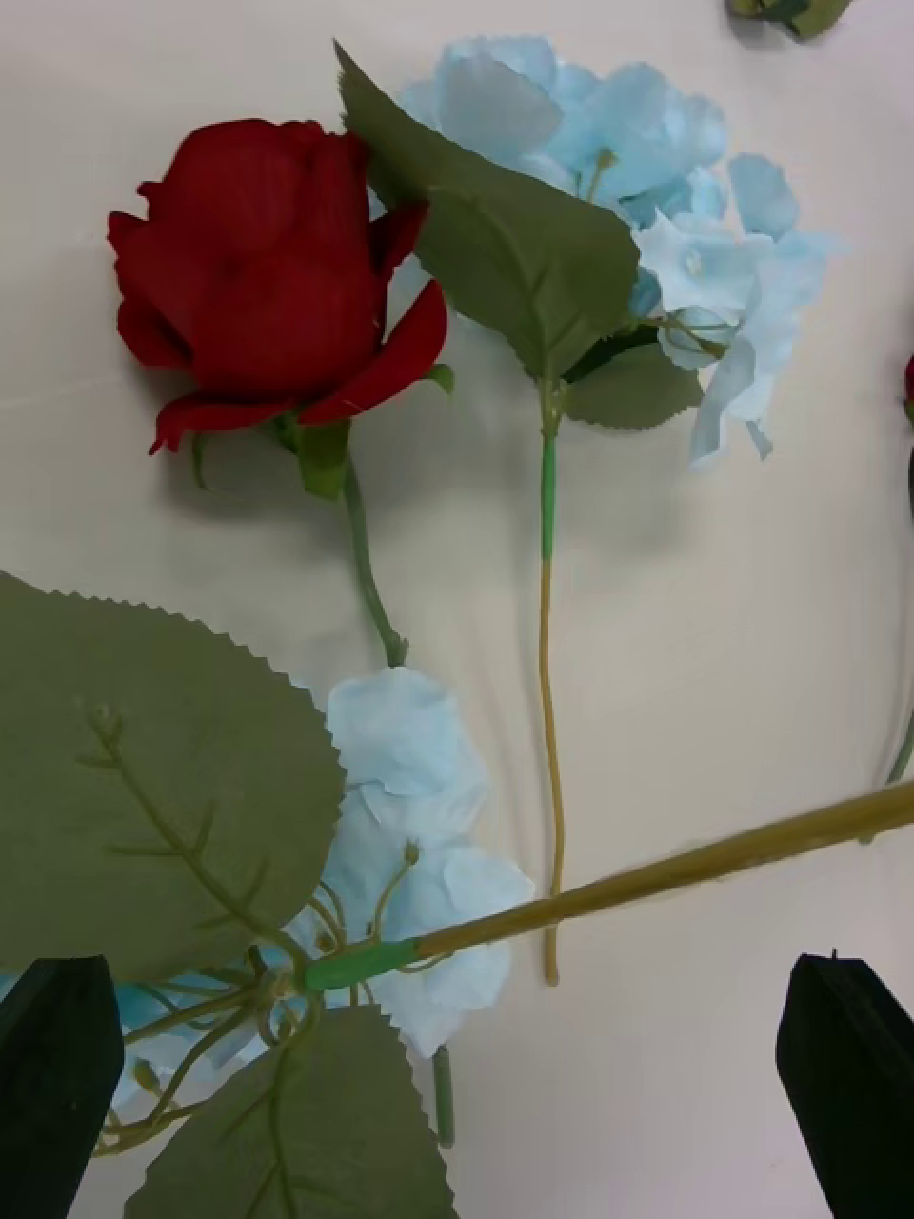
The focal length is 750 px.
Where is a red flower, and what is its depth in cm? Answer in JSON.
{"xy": [267, 269], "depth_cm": 17.5}
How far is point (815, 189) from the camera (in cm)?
40.3
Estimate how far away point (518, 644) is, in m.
0.281
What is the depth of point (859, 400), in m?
0.410
